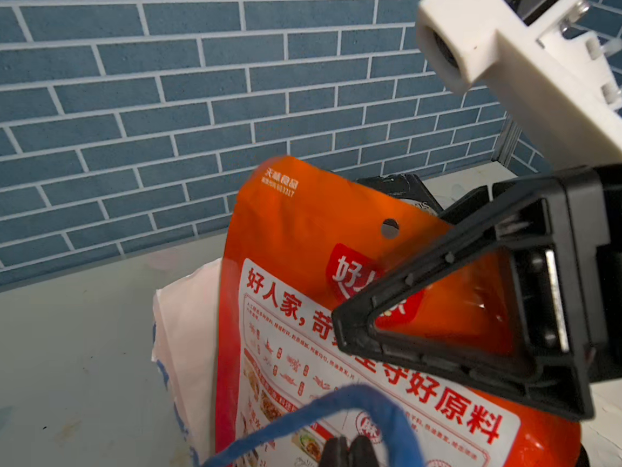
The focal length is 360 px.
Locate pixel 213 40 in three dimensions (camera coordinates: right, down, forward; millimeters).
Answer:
(-129, -245, 510)

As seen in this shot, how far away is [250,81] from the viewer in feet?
1.846

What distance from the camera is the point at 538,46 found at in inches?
5.12

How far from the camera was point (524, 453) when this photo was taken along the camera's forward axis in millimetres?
139

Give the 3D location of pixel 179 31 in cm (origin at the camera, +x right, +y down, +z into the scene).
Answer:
(-16.5, -24.3, 48.9)

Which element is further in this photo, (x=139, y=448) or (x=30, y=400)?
(x=30, y=400)

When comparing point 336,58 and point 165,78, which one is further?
point 336,58

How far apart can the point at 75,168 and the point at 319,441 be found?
508 mm

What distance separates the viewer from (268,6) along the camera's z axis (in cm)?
51.0

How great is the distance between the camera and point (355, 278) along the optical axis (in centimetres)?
16.1

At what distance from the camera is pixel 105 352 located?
0.506 m

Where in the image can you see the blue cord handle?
(369, 394)

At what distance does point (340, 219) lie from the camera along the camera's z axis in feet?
0.546

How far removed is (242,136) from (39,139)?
258 millimetres

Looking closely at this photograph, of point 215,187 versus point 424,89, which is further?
point 424,89

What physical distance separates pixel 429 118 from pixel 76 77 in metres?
0.614

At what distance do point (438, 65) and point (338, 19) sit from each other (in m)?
0.482

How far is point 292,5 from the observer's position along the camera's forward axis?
52.1 cm
